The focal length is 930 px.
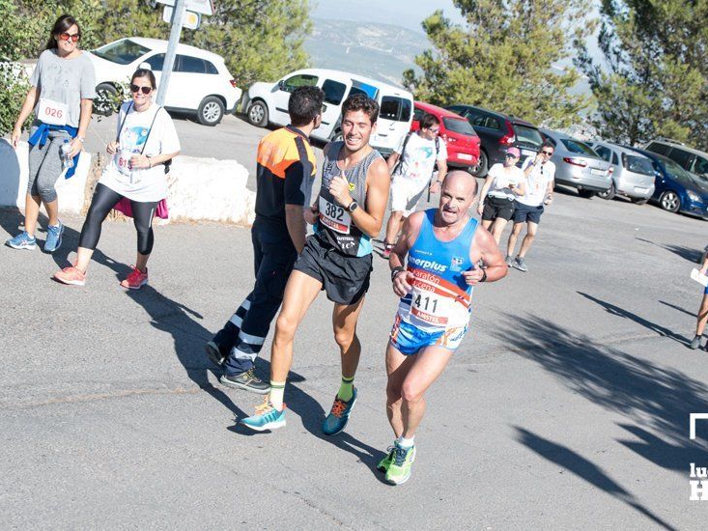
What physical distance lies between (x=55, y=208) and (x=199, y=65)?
14485 millimetres

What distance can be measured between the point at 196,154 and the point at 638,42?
25.2 m

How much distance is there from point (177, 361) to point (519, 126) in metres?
19.7

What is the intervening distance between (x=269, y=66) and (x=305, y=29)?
2.99m

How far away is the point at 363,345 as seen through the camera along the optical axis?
7.97 metres

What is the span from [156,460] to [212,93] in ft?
58.7

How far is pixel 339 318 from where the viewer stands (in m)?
5.51

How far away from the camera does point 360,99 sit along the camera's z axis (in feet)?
17.2

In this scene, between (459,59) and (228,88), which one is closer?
(228,88)

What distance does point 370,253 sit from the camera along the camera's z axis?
5601mm

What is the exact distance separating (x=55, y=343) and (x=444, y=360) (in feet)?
8.97

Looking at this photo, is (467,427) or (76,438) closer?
(76,438)

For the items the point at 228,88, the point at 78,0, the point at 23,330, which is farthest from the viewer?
the point at 228,88

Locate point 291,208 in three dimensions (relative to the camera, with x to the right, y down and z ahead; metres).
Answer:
(-0.38, -0.35, 5.62)

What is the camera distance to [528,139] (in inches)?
962

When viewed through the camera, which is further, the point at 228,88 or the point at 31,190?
the point at 228,88

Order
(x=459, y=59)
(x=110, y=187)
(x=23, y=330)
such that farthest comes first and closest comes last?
1. (x=459, y=59)
2. (x=110, y=187)
3. (x=23, y=330)

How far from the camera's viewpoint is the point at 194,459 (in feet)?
16.3

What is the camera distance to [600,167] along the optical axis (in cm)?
2494

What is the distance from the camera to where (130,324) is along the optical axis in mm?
6918

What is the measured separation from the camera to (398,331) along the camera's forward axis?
5.21 meters

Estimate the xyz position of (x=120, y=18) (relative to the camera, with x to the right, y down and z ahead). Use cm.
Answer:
(-647, -683, 2589)

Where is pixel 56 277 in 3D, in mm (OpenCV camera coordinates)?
(-2339, 95, 7363)
